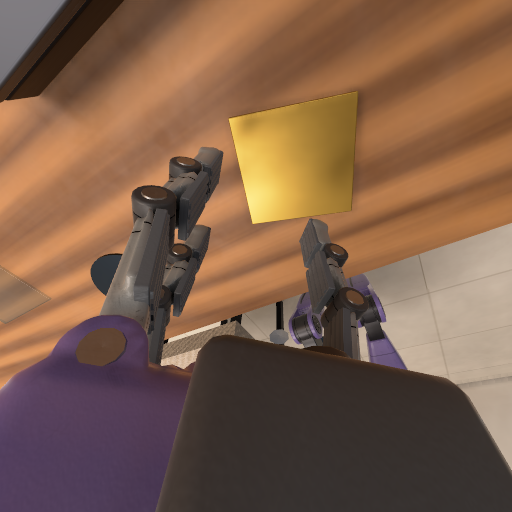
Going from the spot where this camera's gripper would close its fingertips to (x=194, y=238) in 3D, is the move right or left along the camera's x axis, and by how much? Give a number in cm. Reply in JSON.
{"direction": "left", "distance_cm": 4.2}

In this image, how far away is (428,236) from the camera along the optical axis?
230 millimetres

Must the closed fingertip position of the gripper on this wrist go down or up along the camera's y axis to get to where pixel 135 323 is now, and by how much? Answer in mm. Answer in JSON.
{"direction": "down", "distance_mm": 27}

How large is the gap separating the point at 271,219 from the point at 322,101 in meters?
0.10

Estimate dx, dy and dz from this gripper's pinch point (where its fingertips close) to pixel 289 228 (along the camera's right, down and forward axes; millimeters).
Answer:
(30, -12, 80)

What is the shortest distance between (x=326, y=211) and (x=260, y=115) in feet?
0.31

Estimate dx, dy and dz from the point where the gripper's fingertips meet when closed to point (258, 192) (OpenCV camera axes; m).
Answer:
(0.000, -0.040, 0.056)

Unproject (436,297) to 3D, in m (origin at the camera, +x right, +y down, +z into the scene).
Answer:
(1.000, 0.230, 1.350)

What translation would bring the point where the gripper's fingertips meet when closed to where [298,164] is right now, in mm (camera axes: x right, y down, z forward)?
(32, -58, 39)

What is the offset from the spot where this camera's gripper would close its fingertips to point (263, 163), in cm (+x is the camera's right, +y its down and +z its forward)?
(0.4, -5.9, 4.0)

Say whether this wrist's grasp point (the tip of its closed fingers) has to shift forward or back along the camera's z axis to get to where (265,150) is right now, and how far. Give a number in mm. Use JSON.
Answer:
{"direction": "forward", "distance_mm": 34}

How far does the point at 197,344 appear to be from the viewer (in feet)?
2.85

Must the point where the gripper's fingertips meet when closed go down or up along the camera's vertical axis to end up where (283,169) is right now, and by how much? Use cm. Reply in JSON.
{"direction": "up", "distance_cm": 5.5}

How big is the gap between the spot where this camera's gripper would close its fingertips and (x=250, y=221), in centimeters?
8.0

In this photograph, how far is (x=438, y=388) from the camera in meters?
0.03

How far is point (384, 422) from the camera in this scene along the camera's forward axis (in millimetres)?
22

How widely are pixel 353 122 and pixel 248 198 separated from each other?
0.317 ft

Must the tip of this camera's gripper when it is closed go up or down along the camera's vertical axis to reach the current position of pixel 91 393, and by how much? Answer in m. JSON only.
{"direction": "down", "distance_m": 0.034}

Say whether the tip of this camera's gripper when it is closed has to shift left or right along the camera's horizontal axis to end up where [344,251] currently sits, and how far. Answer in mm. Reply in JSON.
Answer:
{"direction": "right", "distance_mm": 50}

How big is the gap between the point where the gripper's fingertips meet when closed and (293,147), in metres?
0.08
